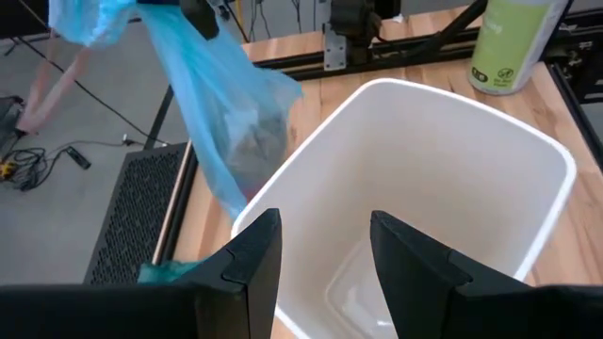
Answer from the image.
Operator: Approach-axis distance from fingertips to the white bin at pixel (x=417, y=154), please. (Unit: centimetres) Reply in plain English.
Robot: In the pointing direction, the distance still to close between the jaws and the white bin at pixel (x=417, y=154) is 23 cm.
Operator: How far ahead, along the approach direction, is the bag at pixel (x=210, y=69) from the gripper fingers (centimetres)? Reply in plain English.
Robot: The approach-axis offset between the TCP and the bag at pixel (x=210, y=69) is 32 cm.
Operator: gripper cam: up or down to line up with the bag at pixel (x=210, y=69)? Reply in plain English.
Robot: In the wrist camera image, pointing straight at the bag at pixel (x=210, y=69) requires the gripper to move up.
Operator: How far apart sideways are the gripper tips and the bag at pixel (x=210, y=69), and in what direction (centimetres)? Reply in plain English.
Robot: To be in line with the bag at pixel (x=210, y=69), the fingertips should slide 13 cm to the left.
Operator: By how much, and which way, is the white bin at pixel (x=417, y=154) off to the side of the gripper (centimetres)? Reply in plain English.
Robot: In the left-right direction, the white bin at pixel (x=417, y=154) is displaced from the claw by 12 cm to the right.
